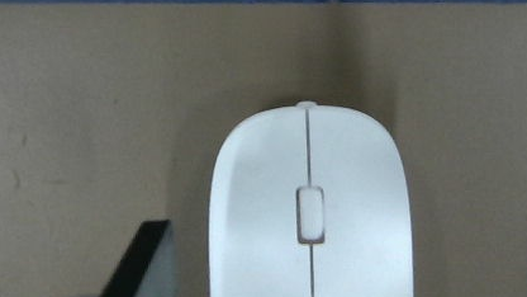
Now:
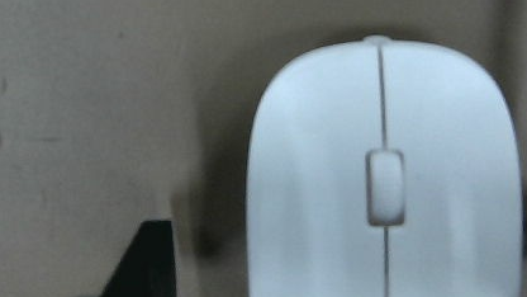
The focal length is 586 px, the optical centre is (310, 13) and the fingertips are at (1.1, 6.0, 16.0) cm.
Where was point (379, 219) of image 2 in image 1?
[306, 239]
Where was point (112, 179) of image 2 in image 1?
[105, 213]
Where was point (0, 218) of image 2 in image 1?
[16, 246]
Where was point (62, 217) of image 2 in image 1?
[65, 244]
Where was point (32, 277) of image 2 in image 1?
[38, 294]
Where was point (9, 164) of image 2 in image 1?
[25, 202]
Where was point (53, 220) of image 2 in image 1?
[58, 246]
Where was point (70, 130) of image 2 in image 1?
[74, 174]
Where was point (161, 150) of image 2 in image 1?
[145, 189]
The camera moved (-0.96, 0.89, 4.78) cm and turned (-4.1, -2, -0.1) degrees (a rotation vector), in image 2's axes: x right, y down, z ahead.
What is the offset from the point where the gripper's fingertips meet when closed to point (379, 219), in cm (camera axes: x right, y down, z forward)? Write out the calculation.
Same point in image 1: (306, 239)
Lens distortion: small
With the camera's turn undone = (306, 239) rotated by (4.1, 2, 0.1) degrees = (326, 192)
Shift in x = 326 − 379 = -53 px
Pixels from centre = 326 − 310 = 16 px
Depth = (focal length × move right − pixels from centre × move ahead) / shift = (586 × (-0.96) − 16 × 4.78) / (-53) = (-562.56 − 76.48) / (-53) = -639.04 / (-53) = 12.1 cm
Right of the camera = (x − centre x) × depth / focal length = (379 − 310) × 12.1 / 586 = 1.4 cm
Down from the camera = (y − centre y) × depth / focal length = (219 − 13) × 12.1 / 586 = 4.3 cm
Offset = (right, down, depth) − fingertips = (1.4, 4.3, 12.1) − (1.1, 6.0, 16.0) = (0.3, -1.7, -3.9) cm
Between the fingers? no
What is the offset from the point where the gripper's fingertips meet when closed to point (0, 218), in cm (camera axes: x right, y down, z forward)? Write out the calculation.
Same point in image 1: (16, 246)
Lens distortion: small
With the camera's turn undone = (16, 246) rotated by (4.1, 2, 0.1) degrees = (48, 195)
Shift in x = 48 − 0 = 48 px
Pixels from centre = 48 − 310 = -262 px
Depth = (focal length × move right − pixels from centre × move ahead) / shift = (586 × (-0.96) − (-262) × 4.78) / 48 = (-562.56 − (-1252.36)) / 48 = 689.8 / 48 = 14.4 cm
Right of the camera = (x − centre x) × depth / focal length = (0 − 310) × 14.4 / 586 = -7.6 cm
Down from the camera = (y − centre y) × depth / focal length = (218 − 13) × 14.4 / 586 = 5.0 cm
Offset = (right, down, depth) − fingertips = (-7.6, 5.0, 14.4) − (1.1, 6.0, 16.0) = (-8.7, -1.0, -1.6) cm
Between the fingers? no
